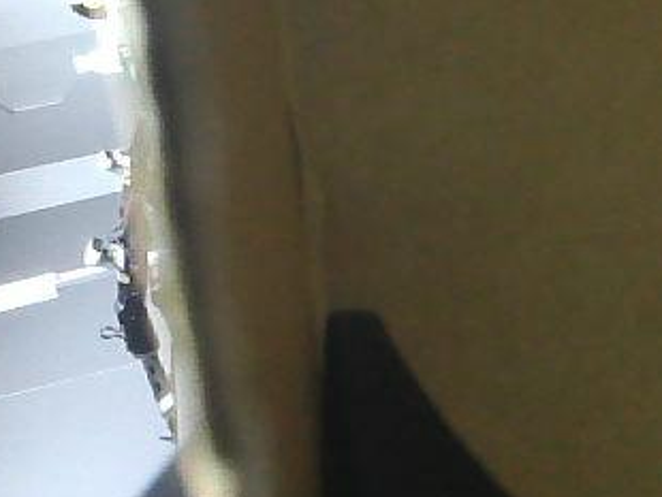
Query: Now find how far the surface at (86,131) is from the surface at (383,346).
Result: Approx. 4513 millimetres
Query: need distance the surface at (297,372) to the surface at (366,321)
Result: Approx. 14 millimetres
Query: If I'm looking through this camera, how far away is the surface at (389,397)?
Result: Approx. 98 millimetres
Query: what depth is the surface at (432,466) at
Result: Approx. 87 millimetres
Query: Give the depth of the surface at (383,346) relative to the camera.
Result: Approx. 108 millimetres
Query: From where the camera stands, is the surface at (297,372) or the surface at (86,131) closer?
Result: The surface at (297,372)
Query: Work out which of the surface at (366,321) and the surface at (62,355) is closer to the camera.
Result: The surface at (366,321)
